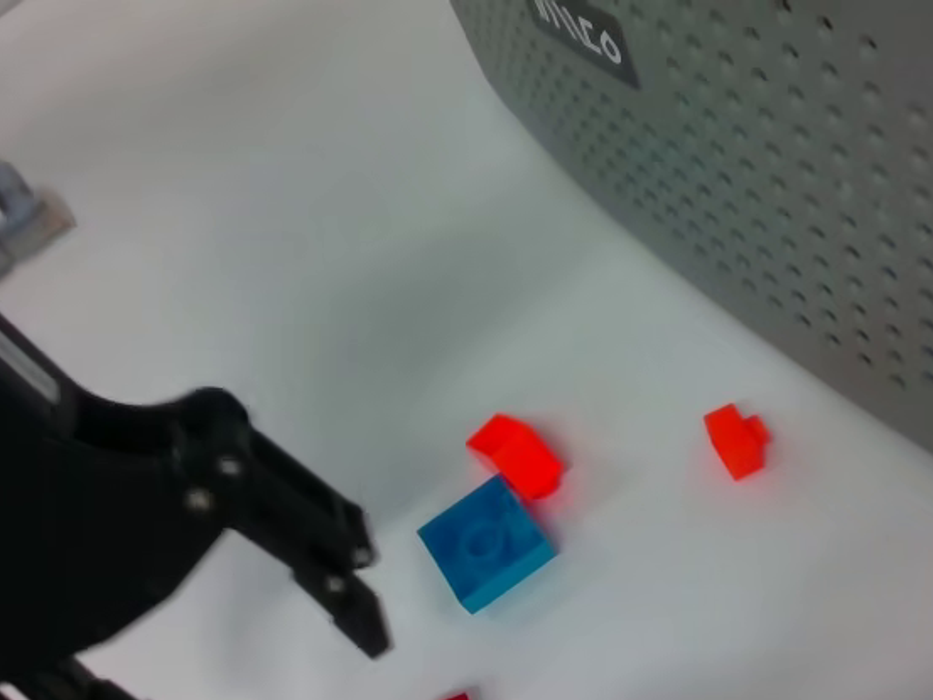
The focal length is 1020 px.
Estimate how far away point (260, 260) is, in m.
0.441
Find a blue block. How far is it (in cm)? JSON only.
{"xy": [486, 540], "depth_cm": 31.3}
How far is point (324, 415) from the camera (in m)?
0.379
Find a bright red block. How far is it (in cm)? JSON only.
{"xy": [517, 452], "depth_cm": 31.9}
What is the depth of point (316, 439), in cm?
37.4
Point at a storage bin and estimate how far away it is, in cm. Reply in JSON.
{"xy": [803, 188], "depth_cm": 22.8}
